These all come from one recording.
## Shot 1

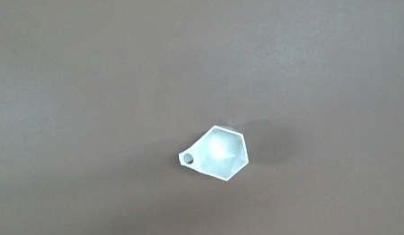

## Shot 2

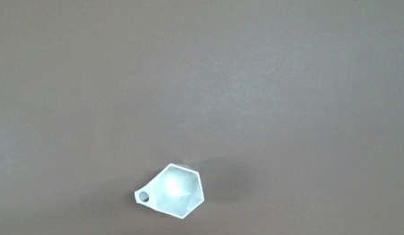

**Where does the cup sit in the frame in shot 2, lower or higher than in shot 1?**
lower

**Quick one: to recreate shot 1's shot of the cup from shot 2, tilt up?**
no

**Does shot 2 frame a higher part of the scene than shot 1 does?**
yes

